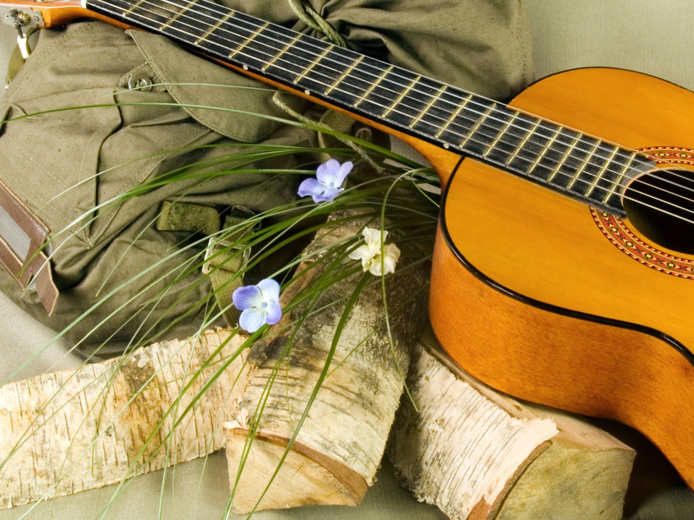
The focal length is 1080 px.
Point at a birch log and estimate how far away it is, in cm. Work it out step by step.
Position in the image: (336, 403)
Opposite edges: (265, 508), (405, 252)
Size in the image = √((405 − 265)² + (508 − 252)²) = 292 px
True size ≈ 21.3 cm
Depth = focal length × true size / size in the image = 1080 × 21.3 / 292 = 78.8 cm
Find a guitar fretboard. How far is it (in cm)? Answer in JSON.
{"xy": [381, 92], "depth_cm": 85.9}
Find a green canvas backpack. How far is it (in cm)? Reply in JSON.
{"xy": [208, 110], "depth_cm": 88.3}
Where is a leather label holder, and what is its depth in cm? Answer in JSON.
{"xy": [18, 242], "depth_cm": 91.1}
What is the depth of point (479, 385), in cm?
82.4
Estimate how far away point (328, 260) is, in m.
0.839
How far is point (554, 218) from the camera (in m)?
0.790
